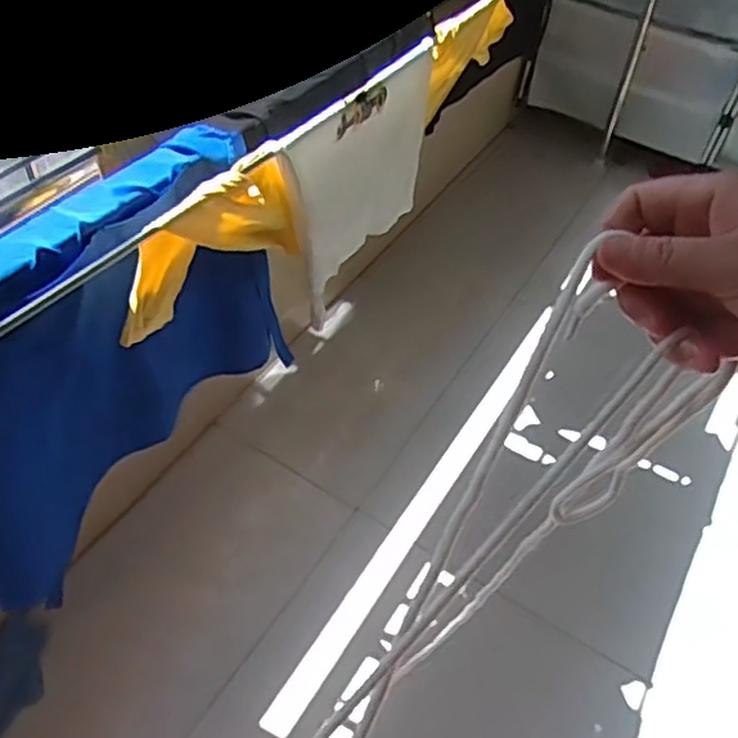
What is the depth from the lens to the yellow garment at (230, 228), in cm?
83.1
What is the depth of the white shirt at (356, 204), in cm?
105.9
